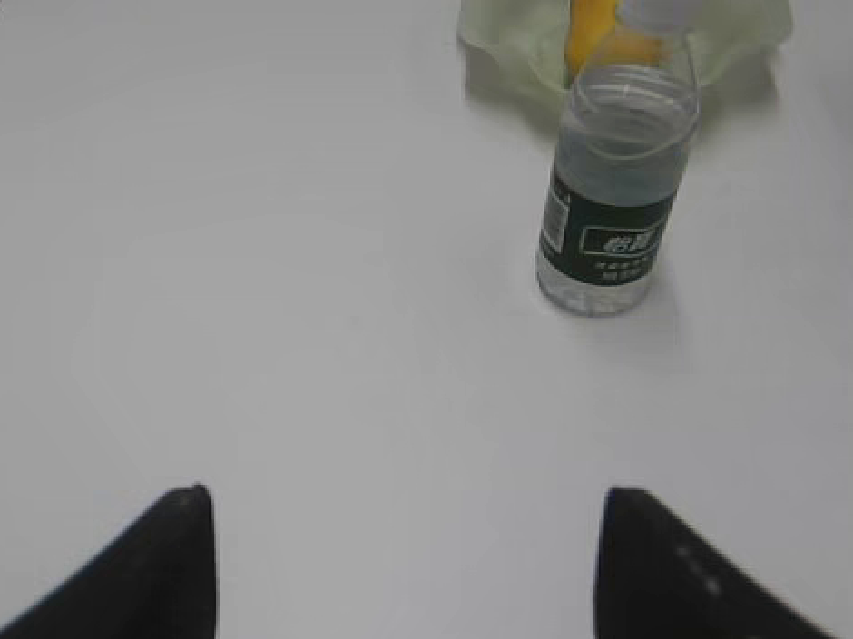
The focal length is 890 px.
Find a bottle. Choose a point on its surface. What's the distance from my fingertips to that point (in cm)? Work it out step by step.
Where the fingertips would meet: at (403, 575), depth ≈ 12.0 cm
Bottle: at (630, 108), depth ≈ 36.3 cm
Forward = object depth − fingertip depth = 36.3 − 12.0 = 24.3 cm
Right of the fingertips ≈ 9.7 cm
Down from the fingertips ≈ -11.8 cm
Distance = √(forward² + right² + down²) = √(24.3² + 9.7² + (-11.8)²) = 28.7 cm
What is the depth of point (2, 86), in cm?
59.5
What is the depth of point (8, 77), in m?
0.601
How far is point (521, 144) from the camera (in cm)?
54.2
